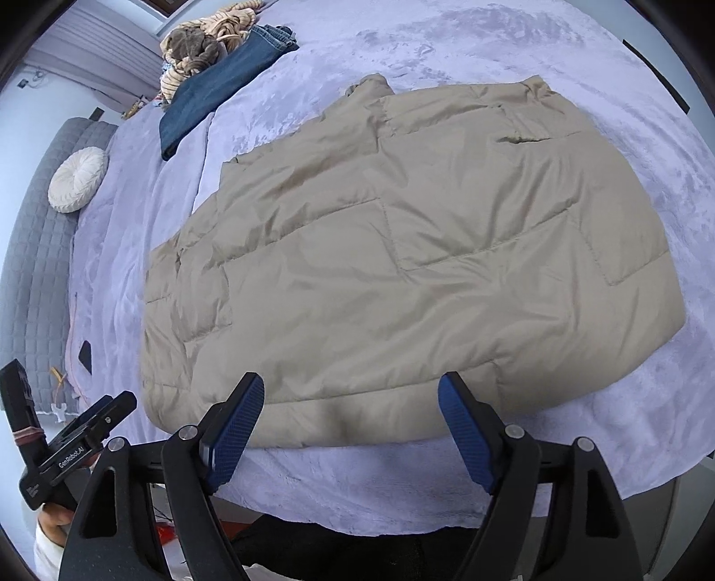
Relative to pixel (392, 368), pixel (279, 197) is further back by 2.1 inches.
The Euclidean distance from pixel (392, 368) to pixel (301, 267) measures 3.5 inches.
The actual distance between pixel (361, 165) and pixel (391, 170) is close to 1.0 inches.
Pixel (361, 165) appears at a camera distance of 7.3 inches.
Pixel (287, 186) sits 8.0 inches from the camera.
Relative to the camera, pixel (391, 170) sits at a depth of 6.9 inches.
The distance between the lens and pixel (301, 267) is 7.3 inches.
